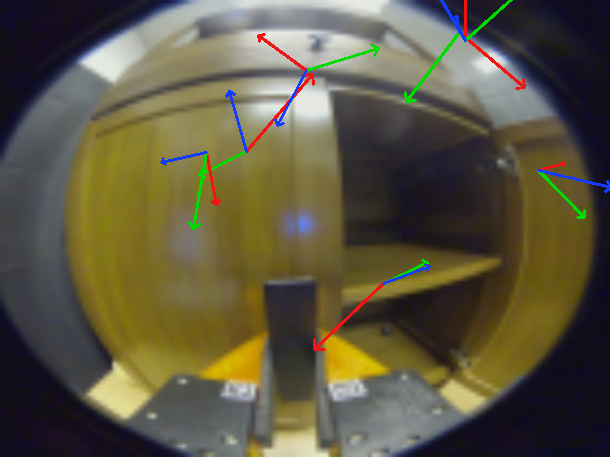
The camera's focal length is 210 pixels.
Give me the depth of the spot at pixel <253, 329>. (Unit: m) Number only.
0.139
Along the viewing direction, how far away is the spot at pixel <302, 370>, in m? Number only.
0.089
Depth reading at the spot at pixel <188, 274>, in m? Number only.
0.133
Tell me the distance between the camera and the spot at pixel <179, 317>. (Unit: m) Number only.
0.132
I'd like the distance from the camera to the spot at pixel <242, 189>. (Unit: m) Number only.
0.140
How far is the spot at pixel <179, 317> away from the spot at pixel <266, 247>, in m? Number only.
0.105
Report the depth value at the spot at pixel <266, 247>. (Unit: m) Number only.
0.142
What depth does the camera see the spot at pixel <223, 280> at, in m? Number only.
0.137
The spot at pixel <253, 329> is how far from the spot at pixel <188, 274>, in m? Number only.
0.071
